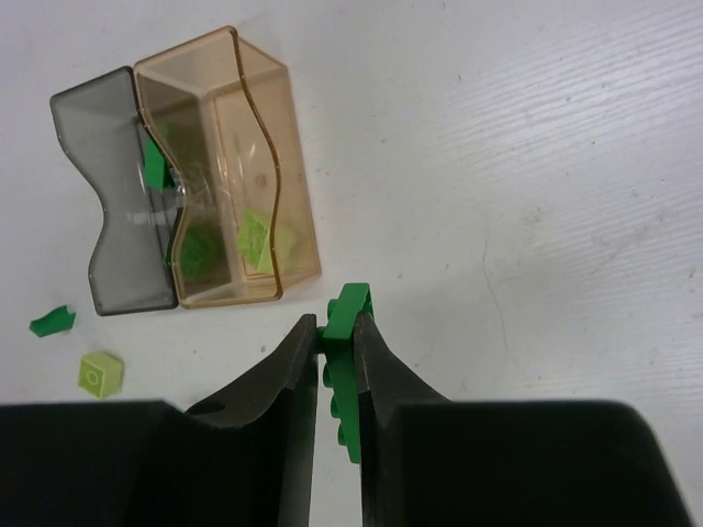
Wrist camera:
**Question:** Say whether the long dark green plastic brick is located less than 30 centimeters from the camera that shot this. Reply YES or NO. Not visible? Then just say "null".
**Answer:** YES

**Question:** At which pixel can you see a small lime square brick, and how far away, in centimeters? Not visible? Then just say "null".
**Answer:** (99, 373), 38.8 centimeters

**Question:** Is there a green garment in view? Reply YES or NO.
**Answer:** NO

